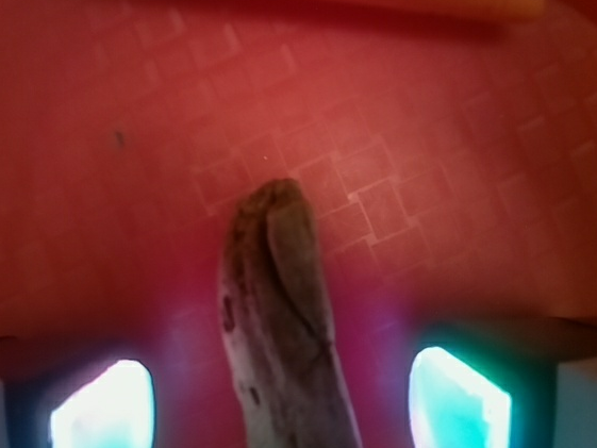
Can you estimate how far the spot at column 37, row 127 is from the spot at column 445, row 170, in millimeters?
92 mm.
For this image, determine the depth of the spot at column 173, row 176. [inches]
2.9 in.
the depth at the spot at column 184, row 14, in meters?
0.075 m.
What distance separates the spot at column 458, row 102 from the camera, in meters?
0.078 m.
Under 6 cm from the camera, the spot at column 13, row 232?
No.
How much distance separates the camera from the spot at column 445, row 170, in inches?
3.1 in.
